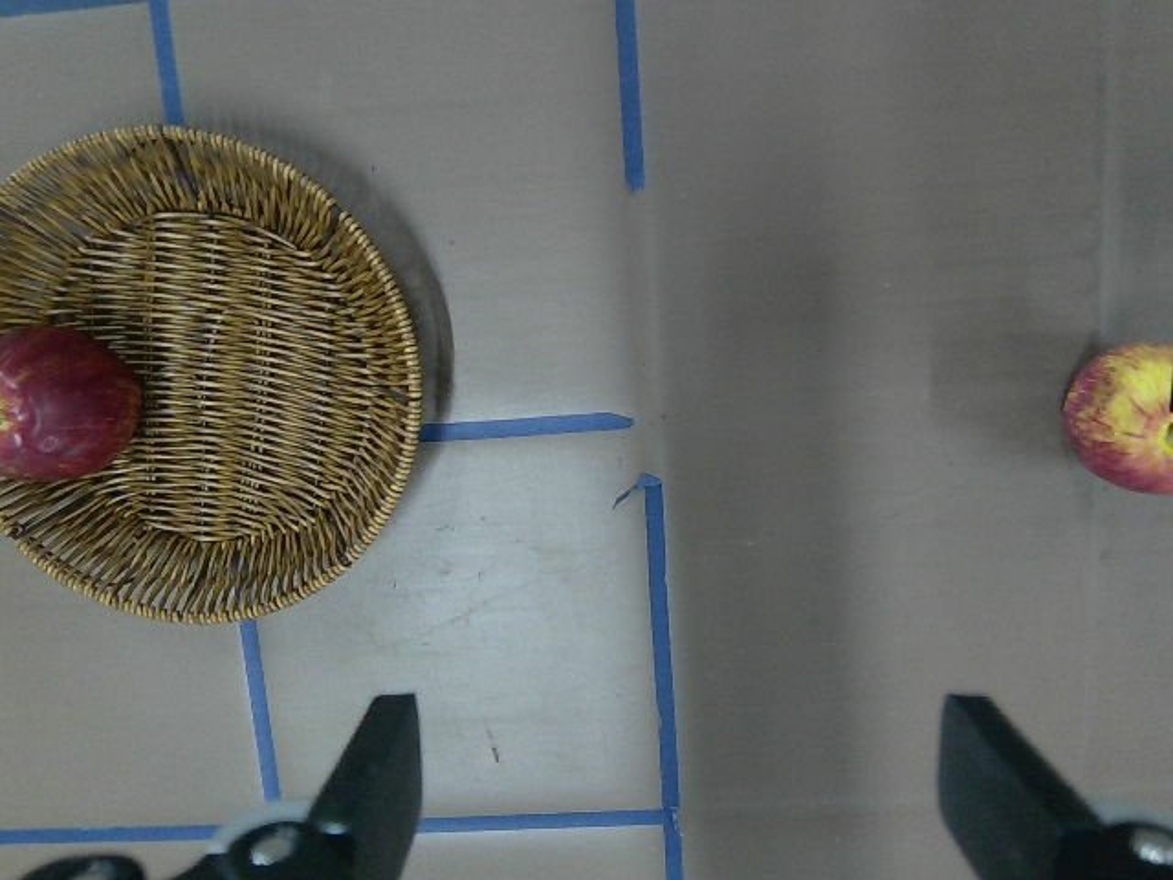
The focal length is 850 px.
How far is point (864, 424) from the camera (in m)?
0.455
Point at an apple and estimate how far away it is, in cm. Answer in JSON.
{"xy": [1118, 407], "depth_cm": 39.2}
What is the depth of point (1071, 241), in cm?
43.6
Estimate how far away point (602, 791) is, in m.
0.497
